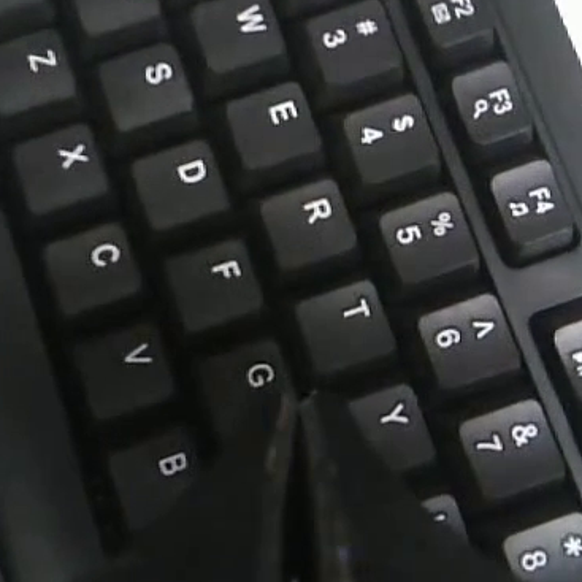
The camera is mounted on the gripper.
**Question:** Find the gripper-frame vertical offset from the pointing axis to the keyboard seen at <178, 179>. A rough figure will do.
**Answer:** You'd move 0.04 meters up.

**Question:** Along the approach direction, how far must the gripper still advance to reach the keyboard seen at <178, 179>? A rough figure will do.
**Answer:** It's 0.04 meters.

